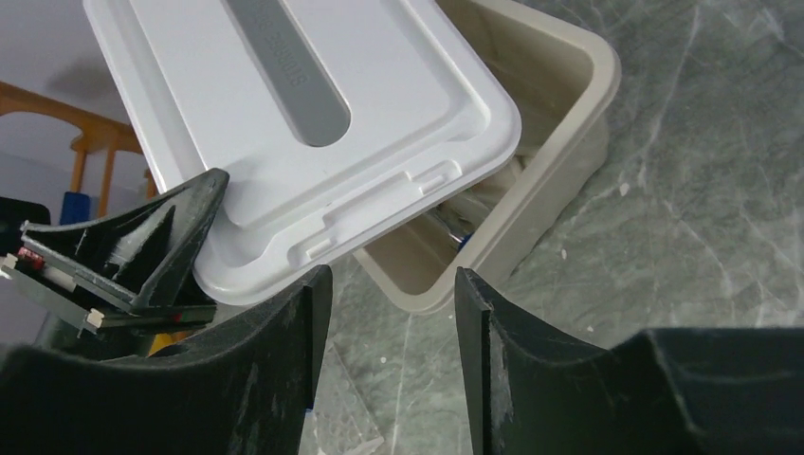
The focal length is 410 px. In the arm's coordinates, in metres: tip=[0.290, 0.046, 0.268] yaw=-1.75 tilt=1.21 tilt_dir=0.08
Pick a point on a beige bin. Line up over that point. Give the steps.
Beige bin: pixel (554, 63)
Where the gripper would land: (570, 311)
Offset right in the picture ≈ 0.032 m (as if seen from straight overhead; perspective puts the point's pixel left of the landing spot)
Offset up in the picture ≈ 0.167 m
Picture right, in the arm's axes = (cos(yaw), sin(yaw)) = (cos(-1.75), sin(-1.75)) = (-0.178, -0.984)
Picture up, in the arm's axes = (-sin(yaw), cos(yaw)) = (0.984, -0.178)
Move = offset right × picture right + offset up × picture up = 0.032 × (-0.178, -0.984) + 0.167 × (0.984, -0.178) = (0.159, -0.061) m
Goal = tip + move = (0.290, 0.046) + (0.159, -0.061) = (0.449, -0.015) m
Length of the move = √(0.159² + (-0.061)²) = 0.170 m
Lined up before moving (within 0.02 m)? 0.170 ≥ 0.02, so no
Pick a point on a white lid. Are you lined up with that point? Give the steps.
White lid: pixel (336, 99)
Where the gripper would land: (570, 311)
Offset right in the picture ≈ -0.077 m
Offset up in the picture ≈ 0.121 m
Picture right, in the arm's axes = (cos(yaw), sin(yaw)) = (cos(-1.75), sin(-1.75)) = (-0.178, -0.984)
Picture up, in the arm's axes = (-sin(yaw), cos(yaw)) = (0.984, -0.178)
Move = offset right × picture right + offset up × picture up = -0.077 × (-0.178, -0.984) + 0.121 × (0.984, -0.178) = (0.133, 0.054) m
Goal = tip + move = (0.290, 0.046) + (0.133, 0.054) = (0.423, 0.100) m
Length of the move = √(0.133² + 0.054²) = 0.144 m
Lined up (within 0.02 m)? 0.144 ≥ 0.02, so no
